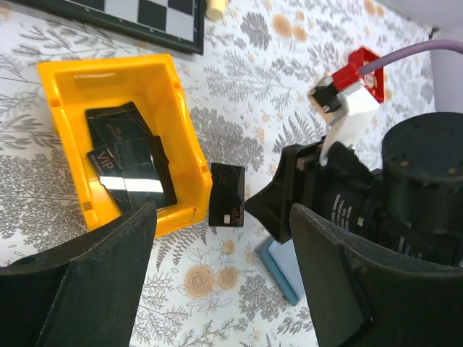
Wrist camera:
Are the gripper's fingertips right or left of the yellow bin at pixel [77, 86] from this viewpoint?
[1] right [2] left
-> 1
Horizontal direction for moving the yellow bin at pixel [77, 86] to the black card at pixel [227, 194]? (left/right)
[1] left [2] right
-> 2
